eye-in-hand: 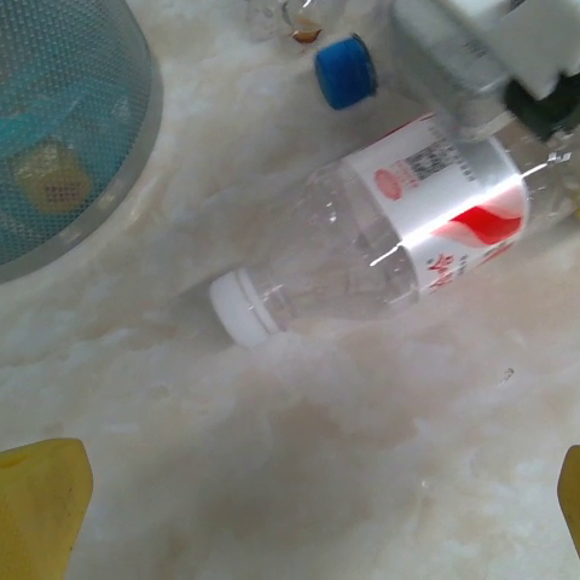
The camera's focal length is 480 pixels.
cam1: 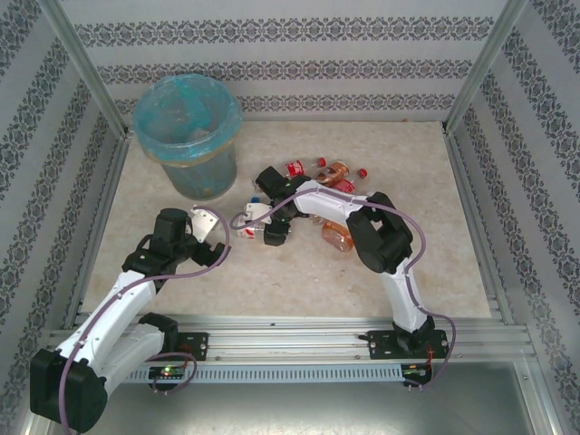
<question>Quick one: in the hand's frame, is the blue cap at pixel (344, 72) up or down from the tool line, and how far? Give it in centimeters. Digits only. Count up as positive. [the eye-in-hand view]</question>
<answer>6.8</answer>
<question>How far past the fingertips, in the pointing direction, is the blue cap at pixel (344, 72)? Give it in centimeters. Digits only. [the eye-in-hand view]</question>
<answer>17.9</answer>
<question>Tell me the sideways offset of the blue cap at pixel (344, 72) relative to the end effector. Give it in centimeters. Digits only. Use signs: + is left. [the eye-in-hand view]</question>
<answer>-0.9</answer>
